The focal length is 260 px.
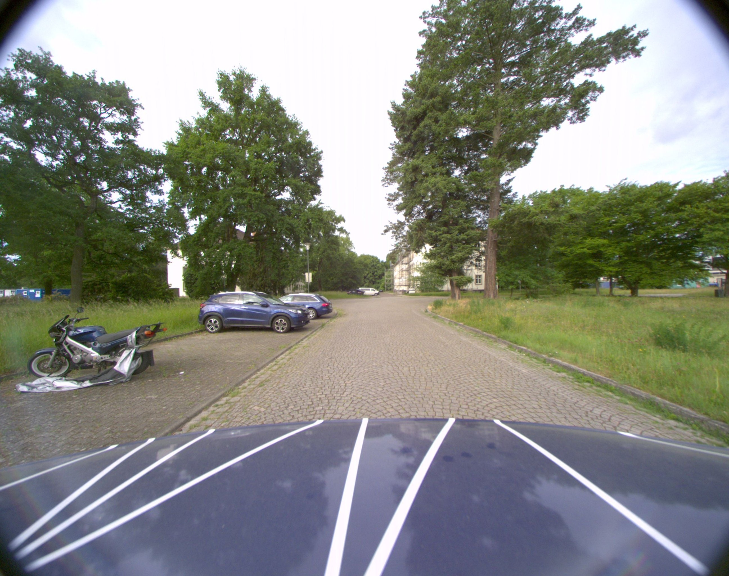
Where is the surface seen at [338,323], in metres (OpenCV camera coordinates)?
(-1.42, 1.70, 13.32)

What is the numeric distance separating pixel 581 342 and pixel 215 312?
1136 cm

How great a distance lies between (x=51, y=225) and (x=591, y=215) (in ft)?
114

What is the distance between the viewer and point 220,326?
968cm

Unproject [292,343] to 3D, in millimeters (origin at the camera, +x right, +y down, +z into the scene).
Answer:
(-2439, 1747, 8456)

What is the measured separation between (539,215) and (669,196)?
1757 cm

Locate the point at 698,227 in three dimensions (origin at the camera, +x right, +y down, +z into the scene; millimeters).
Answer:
(25979, -4909, 20005)

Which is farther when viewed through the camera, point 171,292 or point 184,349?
point 171,292

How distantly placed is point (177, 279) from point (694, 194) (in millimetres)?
78048

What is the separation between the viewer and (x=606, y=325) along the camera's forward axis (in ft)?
27.1

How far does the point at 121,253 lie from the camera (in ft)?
73.6

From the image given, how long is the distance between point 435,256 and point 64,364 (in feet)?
68.1

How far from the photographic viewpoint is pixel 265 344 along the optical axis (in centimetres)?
829

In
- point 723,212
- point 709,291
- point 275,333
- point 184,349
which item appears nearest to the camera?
point 184,349

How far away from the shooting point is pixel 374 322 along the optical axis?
12.9 m

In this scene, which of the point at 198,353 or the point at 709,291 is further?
the point at 709,291

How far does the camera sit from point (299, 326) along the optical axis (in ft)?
32.1

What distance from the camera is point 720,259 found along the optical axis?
1933 centimetres

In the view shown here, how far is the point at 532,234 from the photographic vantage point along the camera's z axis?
17.7 meters

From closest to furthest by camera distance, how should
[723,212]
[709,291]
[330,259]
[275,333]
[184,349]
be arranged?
[184,349] → [275,333] → [723,212] → [709,291] → [330,259]

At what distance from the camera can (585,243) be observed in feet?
83.5

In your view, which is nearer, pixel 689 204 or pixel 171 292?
pixel 689 204

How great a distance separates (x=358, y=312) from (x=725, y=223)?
90.7ft
